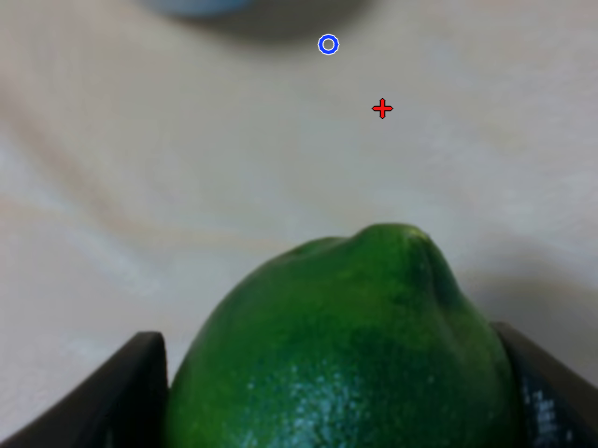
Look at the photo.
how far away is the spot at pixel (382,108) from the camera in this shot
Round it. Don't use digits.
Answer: Twenty-five centimetres.
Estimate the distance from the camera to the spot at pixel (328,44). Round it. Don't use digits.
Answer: Twenty-four centimetres.
